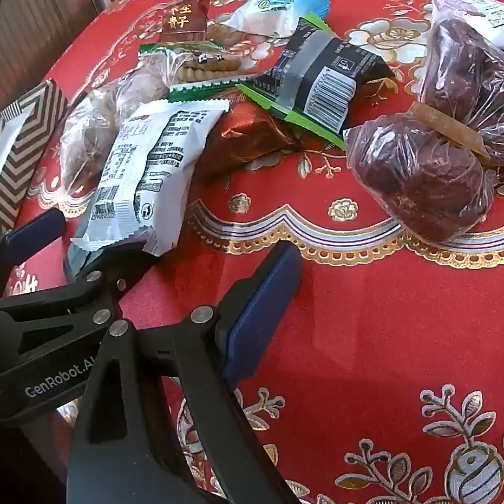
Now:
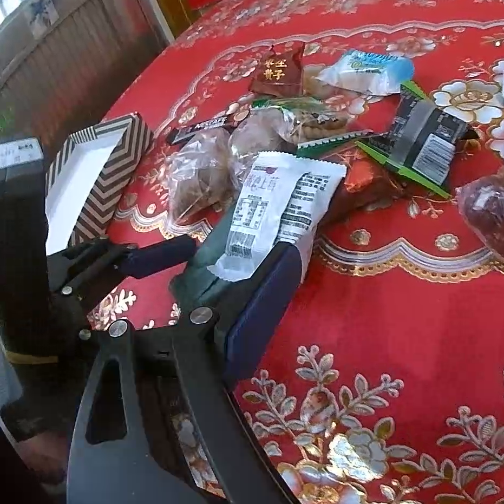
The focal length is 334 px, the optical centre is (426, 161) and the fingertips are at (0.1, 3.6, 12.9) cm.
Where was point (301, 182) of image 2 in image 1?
[173, 120]
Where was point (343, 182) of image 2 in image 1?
[218, 125]
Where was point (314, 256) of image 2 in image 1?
[186, 226]
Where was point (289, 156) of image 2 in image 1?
[166, 102]
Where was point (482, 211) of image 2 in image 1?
[376, 163]
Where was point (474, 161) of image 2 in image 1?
[387, 105]
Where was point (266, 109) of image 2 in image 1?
[154, 53]
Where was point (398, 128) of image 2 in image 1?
[285, 62]
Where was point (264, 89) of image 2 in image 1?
[171, 40]
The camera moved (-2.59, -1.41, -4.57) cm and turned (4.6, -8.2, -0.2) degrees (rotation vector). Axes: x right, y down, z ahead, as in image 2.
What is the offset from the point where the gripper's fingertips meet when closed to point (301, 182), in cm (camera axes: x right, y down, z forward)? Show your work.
In image 1: (173, 120)
Lens distortion: too large to triangulate
Estimated depth ≈ 16.9 cm
Right of the camera ≈ -6.6 cm
Down from the camera ≈ 1.1 cm
Offset = (right, down, depth) - fingertips = (-6.6, 1.1, 16.9) - (0.1, 3.6, 12.9) = (-6.7, -2.5, 4.0) cm
Between the fingers? no
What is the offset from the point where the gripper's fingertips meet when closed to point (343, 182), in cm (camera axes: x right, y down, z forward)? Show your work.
In image 1: (218, 125)
Lens distortion: too large to triangulate
Estimated depth ≈ 18.2 cm
Right of the camera = (x - centre x) × depth / focal length = (343 - 426) × 18.2 / 334 = -4.5 cm
Down from the camera = (y - centre y) × depth / focal length = (182 - 161) × 18.2 / 334 = 1.1 cm
Offset = (right, down, depth) - fingertips = (-4.5, 1.1, 18.2) - (0.1, 3.6, 12.9) = (-4.6, -2.5, 5.3) cm
Between the fingers? no
